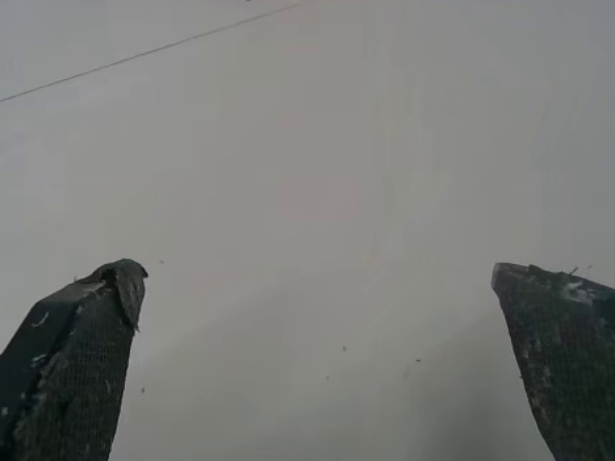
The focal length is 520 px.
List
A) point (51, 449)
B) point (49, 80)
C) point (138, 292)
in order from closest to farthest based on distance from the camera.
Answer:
point (51, 449), point (138, 292), point (49, 80)

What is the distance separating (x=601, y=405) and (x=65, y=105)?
0.24 m

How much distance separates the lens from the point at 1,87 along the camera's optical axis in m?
0.25

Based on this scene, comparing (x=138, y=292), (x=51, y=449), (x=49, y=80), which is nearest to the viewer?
(x=51, y=449)

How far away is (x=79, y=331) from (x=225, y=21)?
0.826 ft

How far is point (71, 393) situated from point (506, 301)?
7.3 centimetres

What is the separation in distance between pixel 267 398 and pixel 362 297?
0.04 m

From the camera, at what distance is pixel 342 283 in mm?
147

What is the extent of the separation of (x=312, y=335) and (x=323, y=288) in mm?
17

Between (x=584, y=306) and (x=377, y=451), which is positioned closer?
(x=584, y=306)

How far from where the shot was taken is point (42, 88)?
0.811ft

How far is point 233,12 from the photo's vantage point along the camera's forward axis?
0.968 feet

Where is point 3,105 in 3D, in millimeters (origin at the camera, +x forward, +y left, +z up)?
(239, 145, 60)

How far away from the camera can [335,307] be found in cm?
14.1

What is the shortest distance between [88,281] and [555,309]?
75mm

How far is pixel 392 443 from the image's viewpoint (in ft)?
0.36

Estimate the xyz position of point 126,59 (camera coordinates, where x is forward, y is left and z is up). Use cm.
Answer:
(26.4, 9.4, 8.9)

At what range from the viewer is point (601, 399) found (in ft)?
0.23

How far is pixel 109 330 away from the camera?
0.271ft

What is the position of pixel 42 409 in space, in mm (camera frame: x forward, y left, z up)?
(60, 32, -21)

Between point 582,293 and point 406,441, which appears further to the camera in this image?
point 406,441

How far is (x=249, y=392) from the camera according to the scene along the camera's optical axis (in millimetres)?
117

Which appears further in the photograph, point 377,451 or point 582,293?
point 377,451
